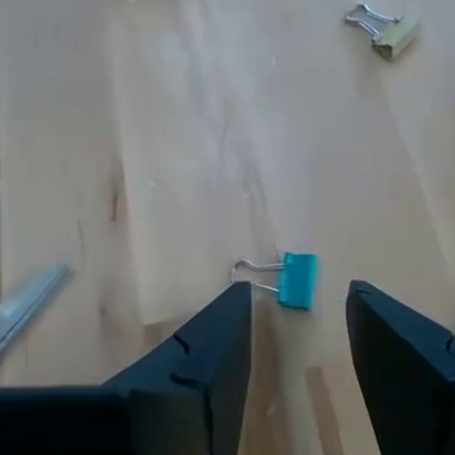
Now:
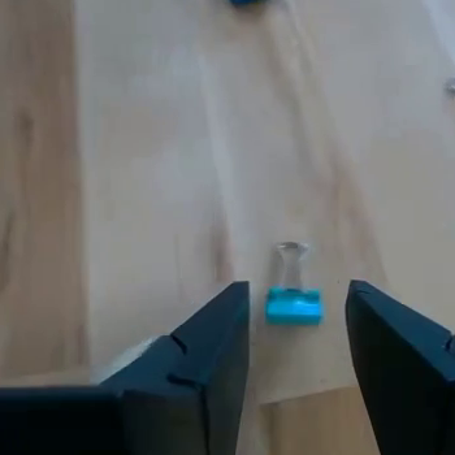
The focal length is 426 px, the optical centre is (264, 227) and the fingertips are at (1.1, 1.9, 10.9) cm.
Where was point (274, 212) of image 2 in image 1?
[169, 155]
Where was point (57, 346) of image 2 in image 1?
out of view
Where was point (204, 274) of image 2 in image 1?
[102, 214]
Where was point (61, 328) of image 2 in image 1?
out of view
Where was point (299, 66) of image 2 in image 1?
[199, 13]
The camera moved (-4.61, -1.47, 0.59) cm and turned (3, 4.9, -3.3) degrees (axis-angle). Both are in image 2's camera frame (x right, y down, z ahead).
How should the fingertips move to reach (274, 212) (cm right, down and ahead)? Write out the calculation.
Same point in image 1: (169, 155)
Lens distortion: small
Without the rotation = (169, 155) rotated by (-3, -4.9, 3.3) degrees = (135, 170)
Parallax in x = 135 − 274 = -139 px
Pixels from centre = 135 − 264 = -129 px
Depth = (focal length × move right − pixels from centre × move ahead) / parallax = (426 × (-4.61) − (-129) × 0.59) / (-139) = (-1963.86 − (-76.11)) / (-139) = -1887.75 / (-139) = 13.6 cm
Right of the camera = (x − centre x) × depth / focal length = (274 − 264) × 13.6 / 426 = 0.3 cm
Down from the camera = (y − centre y) × depth / focal length = (212 − 227) × 13.6 / 426 = -0.5 cm
Offset = (right, down, depth) − fingertips = (0.3, -0.5, 13.6) − (1.1, 1.9, 10.9) = (-0.8, -2.4, 2.7) cm
Would closing now pinch that exact spot? no
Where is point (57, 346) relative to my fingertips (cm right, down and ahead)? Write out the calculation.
Same point in image 1: out of view, so can't triangulate
Depth by eye ≈ 11.9 cm
Right of the camera = (x − centre x) × depth / focal length = (57 − 264) × 11.9 / 426 = -5.8 cm
Down from the camera = (y − centre y) × depth / focal length = (346 − 227) × 11.9 / 426 = 3.3 cm
Offset = (right, down, depth) − fingertips = (-5.8, 3.3, 11.9) − (1.1, 1.9, 10.9) = (-6.9, 1.4, 1.0) cm
Would closing now pinch that exact spot? no
